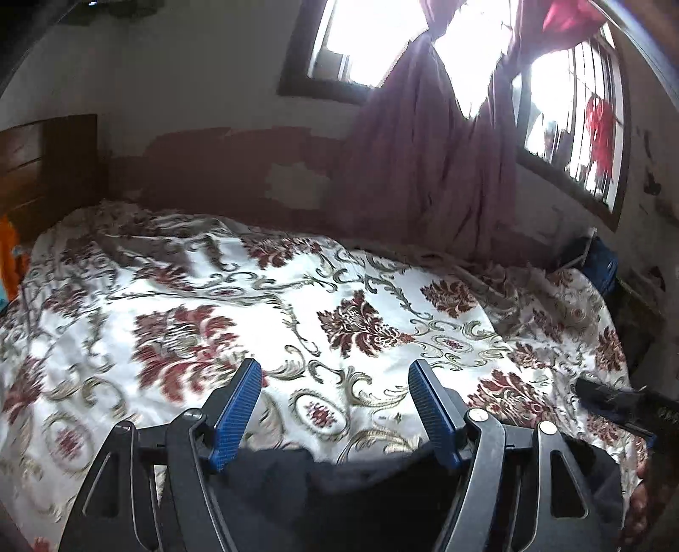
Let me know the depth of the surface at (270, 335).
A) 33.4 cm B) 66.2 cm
A)

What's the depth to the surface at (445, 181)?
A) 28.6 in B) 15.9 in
A)

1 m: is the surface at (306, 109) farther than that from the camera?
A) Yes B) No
B)

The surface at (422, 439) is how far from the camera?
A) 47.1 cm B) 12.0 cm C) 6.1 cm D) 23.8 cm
D)

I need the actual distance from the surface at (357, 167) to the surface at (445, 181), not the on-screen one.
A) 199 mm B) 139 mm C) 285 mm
C)

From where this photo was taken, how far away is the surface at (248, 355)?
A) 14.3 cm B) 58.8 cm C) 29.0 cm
C)

